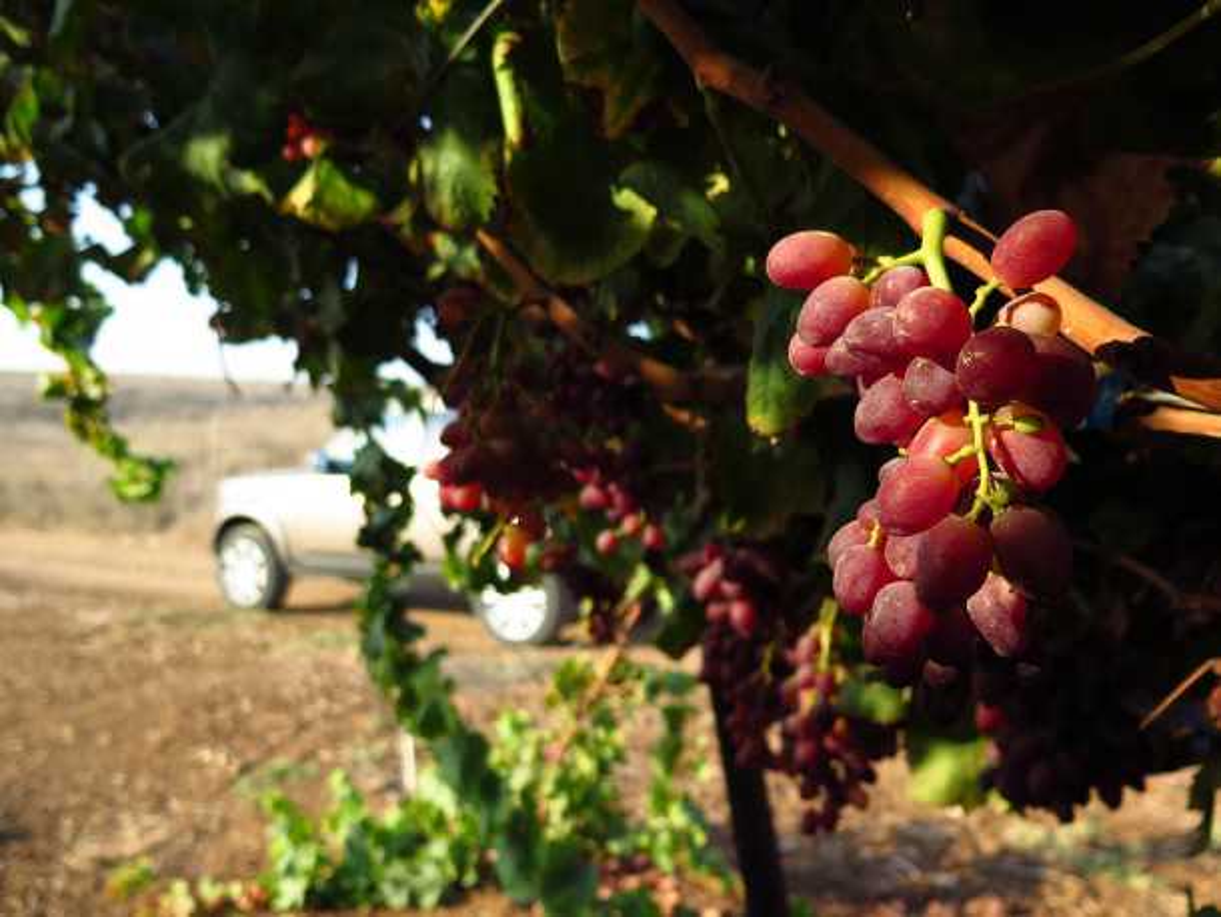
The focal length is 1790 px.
Query: Which is the more distant of the vine branch at <611, 349> and the red grape at <1061, 379>?
A) the red grape
B) the vine branch
Result: B) the vine branch
Query: Range to the green leaf at <561, 177>?
A) 48.8cm
B) 78.7cm
C) 30.2cm
D) 127.1cm
Result: B) 78.7cm
Query: checking depth order, the wilted leaf at <461, 151> or the grape bunch at <947, 443> nearer the camera?
A) the grape bunch
B) the wilted leaf
Result: A) the grape bunch
Query: When you look at this picture and think about how far things are from the camera, which would you say is nearer, the spot at pixel <761, 681> or the spot at pixel <559, 97>?
A) the spot at pixel <559, 97>
B) the spot at pixel <761, 681>
Result: A) the spot at pixel <559, 97>
Query: Is the separation between the spot at pixel <227, 107> and the camera under 200cm?
A) Yes
B) No
Result: A) Yes
